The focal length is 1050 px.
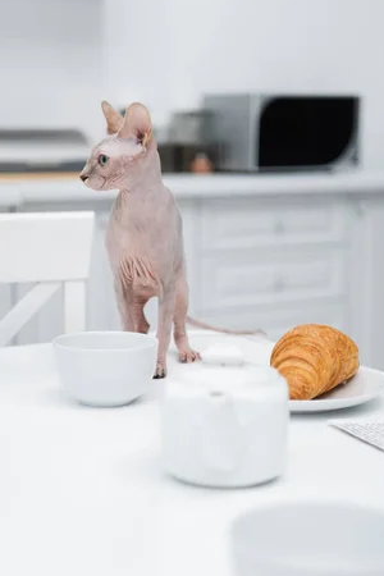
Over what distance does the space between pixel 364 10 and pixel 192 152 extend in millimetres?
1075

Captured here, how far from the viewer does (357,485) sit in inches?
31.8

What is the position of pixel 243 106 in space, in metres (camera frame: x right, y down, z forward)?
(0.16, -0.57, 3.32)

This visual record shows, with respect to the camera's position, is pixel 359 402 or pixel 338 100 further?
pixel 338 100

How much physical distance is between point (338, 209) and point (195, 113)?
0.58m

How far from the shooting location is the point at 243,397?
0.75 m

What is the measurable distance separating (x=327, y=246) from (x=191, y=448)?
2.61m

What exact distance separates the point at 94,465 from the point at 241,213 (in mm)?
2306

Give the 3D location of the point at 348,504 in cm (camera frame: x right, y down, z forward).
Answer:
(9, 12, 57)

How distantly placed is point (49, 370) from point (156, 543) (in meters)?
0.55

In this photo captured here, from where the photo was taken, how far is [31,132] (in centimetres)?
318

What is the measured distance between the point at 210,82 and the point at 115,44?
1.22ft

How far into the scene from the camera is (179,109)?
142 inches

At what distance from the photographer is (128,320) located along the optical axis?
3.85ft

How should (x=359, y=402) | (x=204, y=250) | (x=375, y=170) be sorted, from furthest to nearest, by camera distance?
(x=375, y=170) > (x=204, y=250) > (x=359, y=402)

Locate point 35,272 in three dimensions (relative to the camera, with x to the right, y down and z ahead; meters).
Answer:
(-0.23, -0.02, 1.57)

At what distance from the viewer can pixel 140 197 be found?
111 cm

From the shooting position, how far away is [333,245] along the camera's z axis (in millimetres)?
3356

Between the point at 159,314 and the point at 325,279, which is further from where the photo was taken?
the point at 325,279

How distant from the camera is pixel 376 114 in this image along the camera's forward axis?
4081 millimetres

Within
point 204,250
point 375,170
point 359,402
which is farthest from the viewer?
point 375,170

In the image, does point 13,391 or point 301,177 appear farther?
point 301,177

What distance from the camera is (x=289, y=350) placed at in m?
1.05
